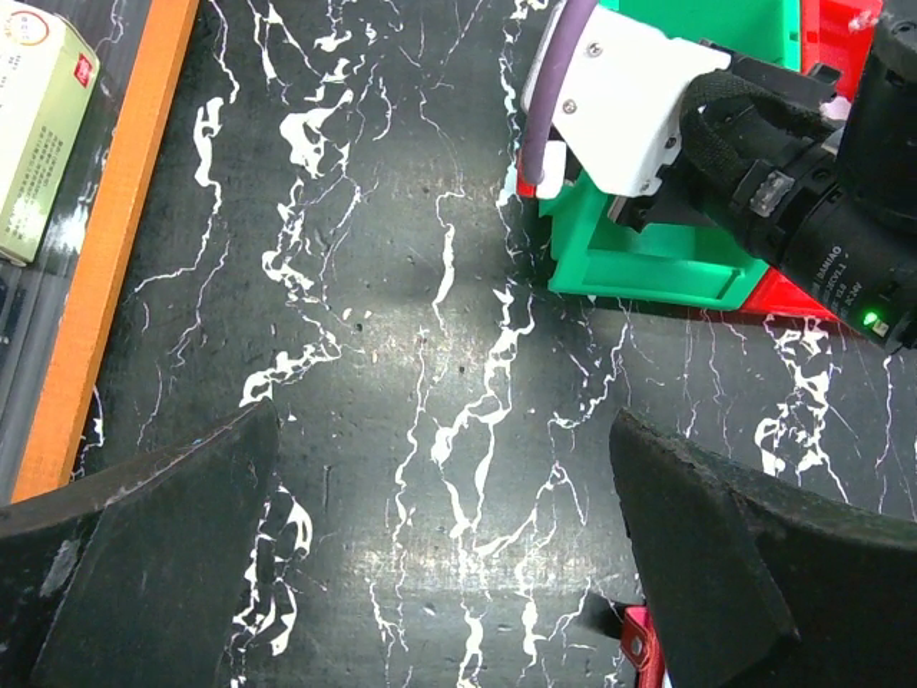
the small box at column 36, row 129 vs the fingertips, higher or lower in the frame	higher
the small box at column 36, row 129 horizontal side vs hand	left
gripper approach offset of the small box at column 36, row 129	16 cm
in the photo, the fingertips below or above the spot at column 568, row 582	above
